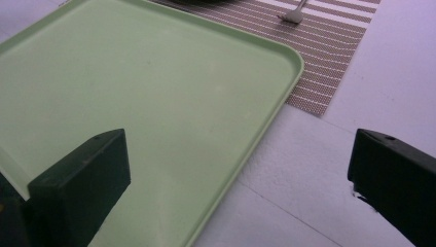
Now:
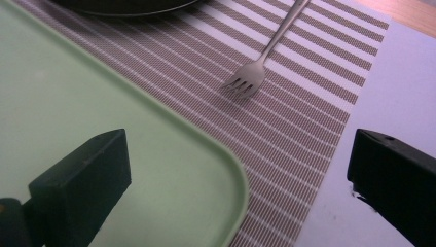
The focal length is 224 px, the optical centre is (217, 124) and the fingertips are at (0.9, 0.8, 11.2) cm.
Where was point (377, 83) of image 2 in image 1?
[387, 9]
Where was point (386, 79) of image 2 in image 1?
[392, 7]
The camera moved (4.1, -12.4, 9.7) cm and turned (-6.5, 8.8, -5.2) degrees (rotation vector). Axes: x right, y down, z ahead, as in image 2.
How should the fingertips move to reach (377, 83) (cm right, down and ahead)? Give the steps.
Same point in image 1: (387, 9)
Lens distortion: small
Without the rotation = (387, 9) rotated by (6.5, -8.8, 5.2) degrees = (356, 3)
Disparity in y = 3 - 83 = -80 px
Pixels from centre = 3 - 124 = -121 px
Depth = (focal length * move down - pixels from centre * move ahead) / disparity = (224 * (-12.4) - (-121) * 9.7) / (-80) = (-2777.6 - (-1173.7)) / (-80) = -1603.9 / (-80) = 20.0 cm
Right of the camera ~ 14.5 cm
Down from the camera ~ -3.6 cm
Offset = (right, down, depth) - fingertips = (14.5, -3.6, 20.0) - (0.9, 0.8, 11.2) = (13.6, -4.4, 8.8) cm
Between the fingers? no
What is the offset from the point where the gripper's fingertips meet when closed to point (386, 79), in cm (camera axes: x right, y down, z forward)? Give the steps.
Same point in image 1: (392, 7)
Lens distortion: small
Without the rotation = (392, 7) rotated by (6.5, -8.8, 5.2) degrees = (361, 2)
Disparity in y = 2 - 79 = -77 px
Pixels from centre = 2 - 124 = -122 px
Depth = (focal length * move down - pixels from centre * move ahead) / disparity = (224 * (-12.4) - (-122) * 9.7) / (-77) = (-2777.6 - (-1183.4)) / (-77) = -1594.2 / (-77) = 20.7 cm
Right of the camera ~ 15.8 cm
Down from the camera ~ -4.2 cm
Offset = (right, down, depth) - fingertips = (15.8, -4.2, 20.7) - (0.9, 0.8, 11.2) = (14.9, -5.0, 9.5) cm
Between the fingers? no
